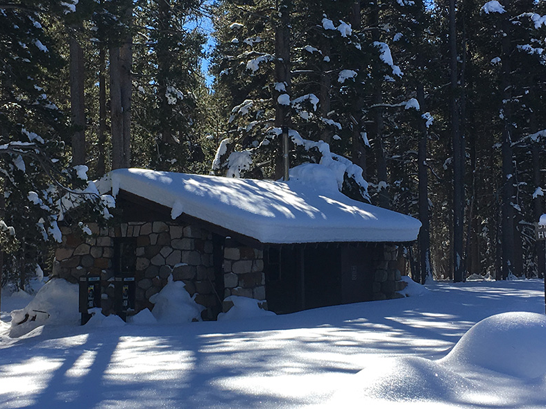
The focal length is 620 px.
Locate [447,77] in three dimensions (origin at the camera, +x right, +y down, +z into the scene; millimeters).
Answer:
(7775, -5655, 27862)

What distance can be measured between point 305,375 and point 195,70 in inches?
809

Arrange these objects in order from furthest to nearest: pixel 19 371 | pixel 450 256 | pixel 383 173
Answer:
pixel 450 256 > pixel 383 173 > pixel 19 371

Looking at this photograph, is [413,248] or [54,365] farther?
[413,248]

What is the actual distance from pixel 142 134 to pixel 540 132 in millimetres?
15903

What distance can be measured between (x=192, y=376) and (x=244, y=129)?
56.4 feet

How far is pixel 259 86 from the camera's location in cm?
2465

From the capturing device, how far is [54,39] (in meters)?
16.0

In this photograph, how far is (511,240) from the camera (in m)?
25.8

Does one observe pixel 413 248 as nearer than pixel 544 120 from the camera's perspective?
No

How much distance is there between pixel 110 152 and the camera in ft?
75.8

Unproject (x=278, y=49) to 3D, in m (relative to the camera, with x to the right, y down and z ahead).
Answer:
(0.19, -5.33, 21.35)

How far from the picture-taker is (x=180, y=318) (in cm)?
1194

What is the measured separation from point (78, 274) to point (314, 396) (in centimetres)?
994

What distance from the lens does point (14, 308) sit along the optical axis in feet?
72.7

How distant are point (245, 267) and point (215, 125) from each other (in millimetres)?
20644

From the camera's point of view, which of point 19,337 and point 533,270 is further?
point 533,270

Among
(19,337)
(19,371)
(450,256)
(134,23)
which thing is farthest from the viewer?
(450,256)

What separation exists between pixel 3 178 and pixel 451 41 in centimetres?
1913

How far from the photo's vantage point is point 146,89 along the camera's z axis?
70.5ft

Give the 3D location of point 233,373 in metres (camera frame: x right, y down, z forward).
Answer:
(-0.37, 1.60, 5.87)

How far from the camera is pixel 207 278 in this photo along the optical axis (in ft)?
42.7

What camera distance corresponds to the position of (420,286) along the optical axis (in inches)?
693
